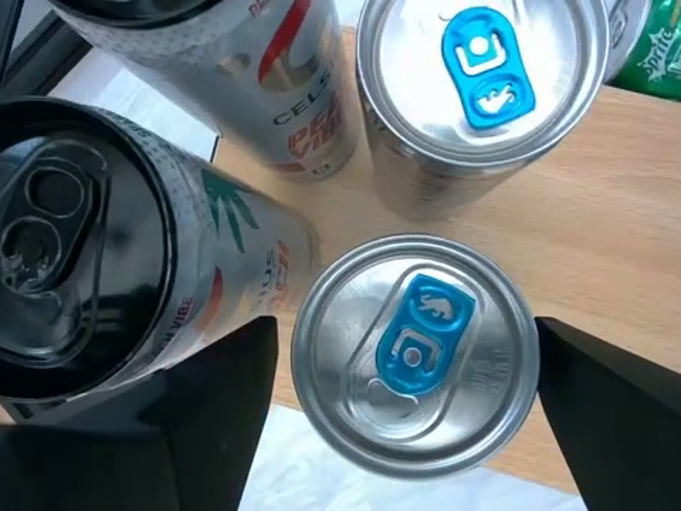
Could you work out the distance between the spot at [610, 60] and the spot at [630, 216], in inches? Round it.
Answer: approx. 3 in
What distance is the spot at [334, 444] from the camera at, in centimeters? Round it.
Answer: approx. 9 cm
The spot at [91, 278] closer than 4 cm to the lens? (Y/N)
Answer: N
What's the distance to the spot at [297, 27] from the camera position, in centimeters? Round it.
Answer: approx. 10 cm
